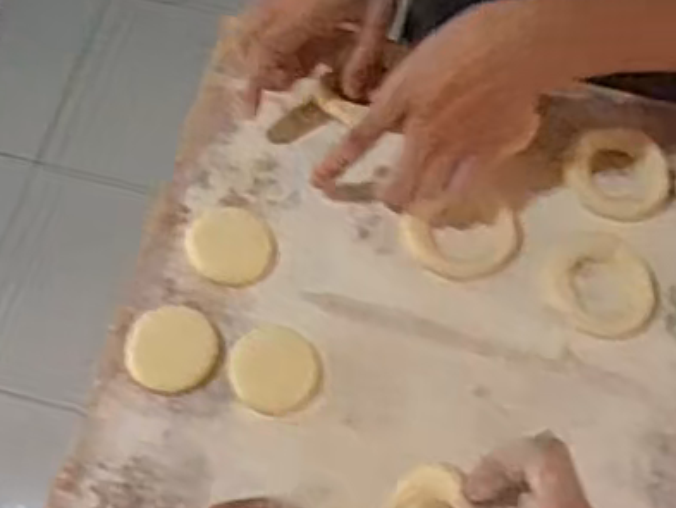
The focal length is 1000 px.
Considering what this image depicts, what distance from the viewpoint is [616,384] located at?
616 mm

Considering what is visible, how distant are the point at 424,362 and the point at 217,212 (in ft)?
0.546

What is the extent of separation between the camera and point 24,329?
1.644 meters

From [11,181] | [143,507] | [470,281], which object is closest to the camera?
[143,507]

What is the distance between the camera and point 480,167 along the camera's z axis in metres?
0.633

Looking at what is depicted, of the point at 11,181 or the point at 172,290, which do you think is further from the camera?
the point at 11,181

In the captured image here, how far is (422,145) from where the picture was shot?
2.050ft

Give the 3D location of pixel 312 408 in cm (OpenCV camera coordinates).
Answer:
(-1.6, 9.5, 61.1)

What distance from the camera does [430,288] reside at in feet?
2.096

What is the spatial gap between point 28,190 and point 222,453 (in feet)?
3.851

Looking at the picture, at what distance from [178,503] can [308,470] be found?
8.0 cm

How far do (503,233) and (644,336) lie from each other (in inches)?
4.25

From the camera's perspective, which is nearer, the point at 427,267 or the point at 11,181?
the point at 427,267

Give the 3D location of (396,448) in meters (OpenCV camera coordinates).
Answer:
(0.035, 0.118, 0.605)

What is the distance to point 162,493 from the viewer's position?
23.06 inches

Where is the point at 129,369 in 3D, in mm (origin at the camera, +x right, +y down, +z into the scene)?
(-128, 71, 608)

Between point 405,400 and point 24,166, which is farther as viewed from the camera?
point 24,166

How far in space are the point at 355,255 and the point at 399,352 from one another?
70mm

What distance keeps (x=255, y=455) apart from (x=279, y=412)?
3.0 cm

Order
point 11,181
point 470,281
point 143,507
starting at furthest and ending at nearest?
point 11,181, point 470,281, point 143,507

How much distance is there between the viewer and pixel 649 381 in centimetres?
61.7

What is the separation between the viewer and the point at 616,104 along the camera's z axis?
684 millimetres

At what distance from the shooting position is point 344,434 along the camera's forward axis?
606mm
